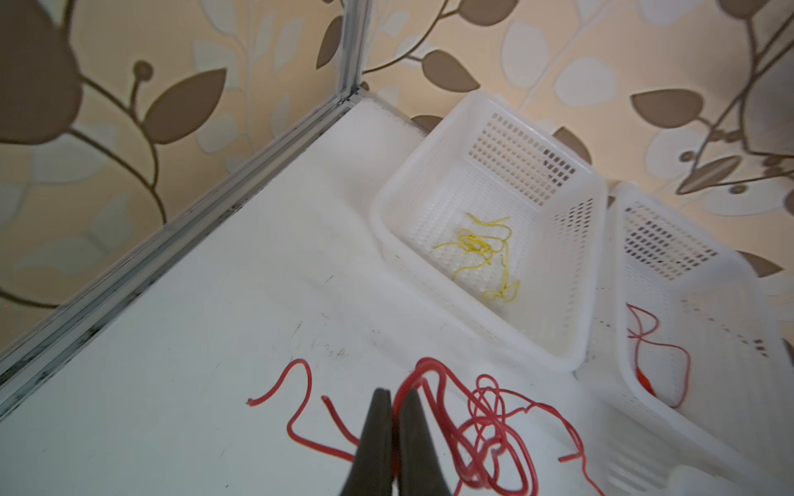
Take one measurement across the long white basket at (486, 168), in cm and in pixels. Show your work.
Real span ≈ 26.2 cm
Edges: (410, 156), (593, 295)
Span in pixels = √((593 − 410)² + (295 − 156)²) = 230 px
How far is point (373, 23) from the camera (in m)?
0.49
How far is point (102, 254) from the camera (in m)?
0.31
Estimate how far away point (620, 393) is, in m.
0.32
